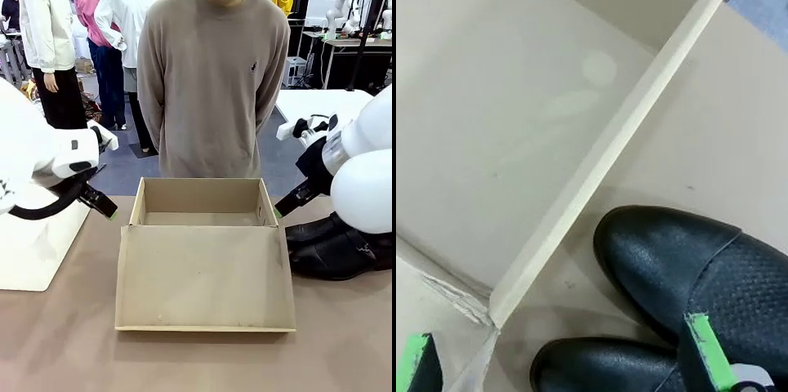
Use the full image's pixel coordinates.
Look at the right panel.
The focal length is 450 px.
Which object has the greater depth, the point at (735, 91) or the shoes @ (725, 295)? the point at (735, 91)
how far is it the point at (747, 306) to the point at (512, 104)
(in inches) around 8in
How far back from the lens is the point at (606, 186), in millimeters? around 296mm
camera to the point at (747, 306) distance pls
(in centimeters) around 24cm
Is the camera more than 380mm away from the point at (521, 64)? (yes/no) no
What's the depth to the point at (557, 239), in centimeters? around 16cm
